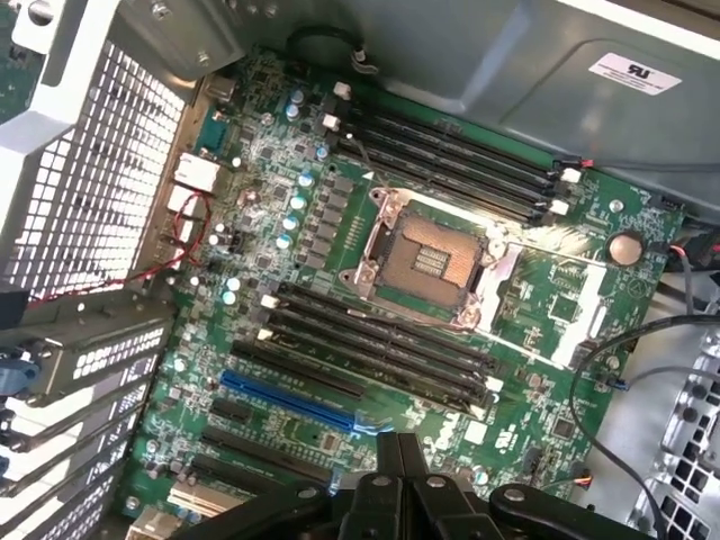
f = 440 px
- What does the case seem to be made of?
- Grey metal
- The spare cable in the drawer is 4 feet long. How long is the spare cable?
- The spare cable is 4 feet long.
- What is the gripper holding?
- The gripper doesn't appear to be holding anything.
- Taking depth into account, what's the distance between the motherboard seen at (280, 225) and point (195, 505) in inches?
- 7.4 inches
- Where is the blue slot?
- The blue slot is on the green circuit board, next to some black slots.
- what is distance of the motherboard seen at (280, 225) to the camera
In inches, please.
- 11.3 inches
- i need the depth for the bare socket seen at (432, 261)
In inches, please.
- 11.2 inches
